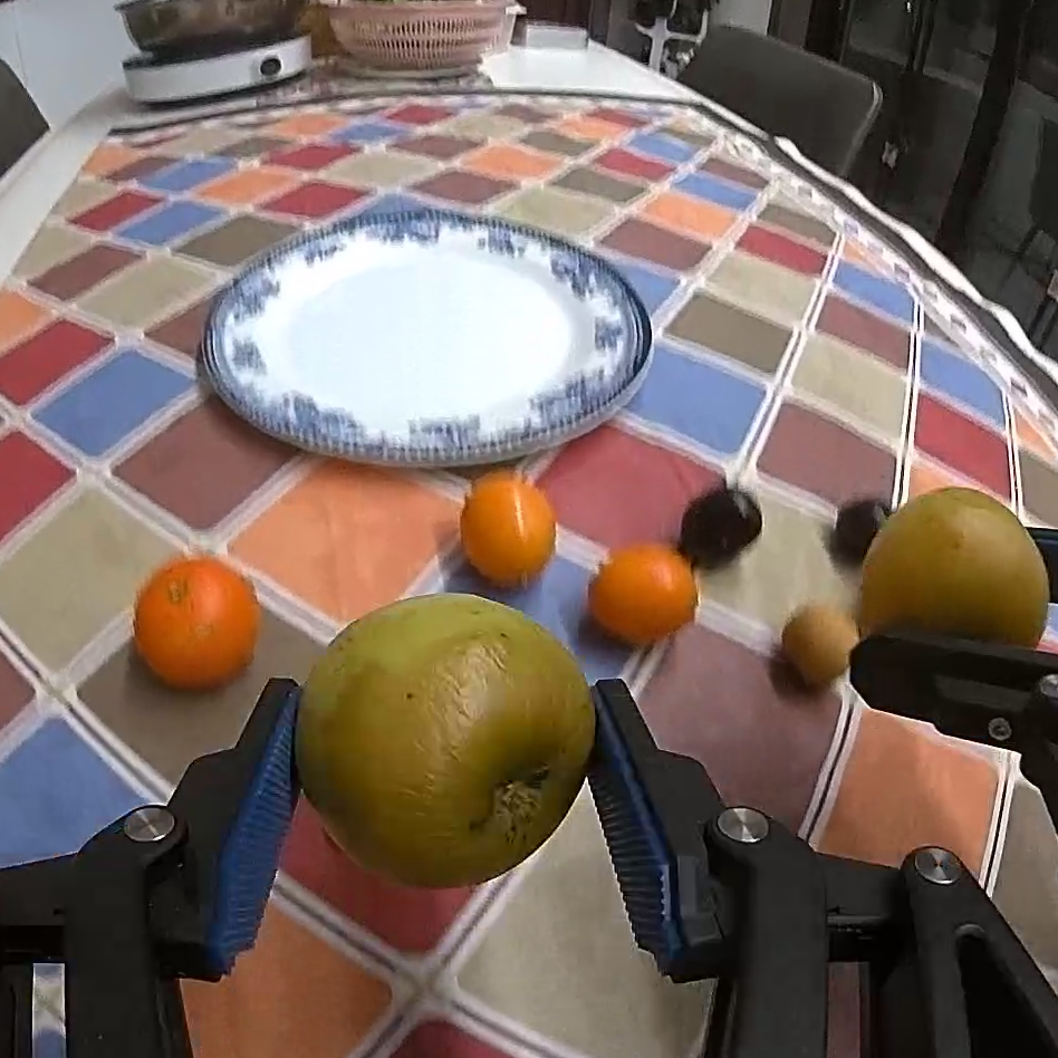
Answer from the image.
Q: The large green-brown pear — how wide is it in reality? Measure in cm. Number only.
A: 4.7
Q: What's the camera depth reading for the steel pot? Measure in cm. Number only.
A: 64.6
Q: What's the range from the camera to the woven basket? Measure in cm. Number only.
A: 64.5
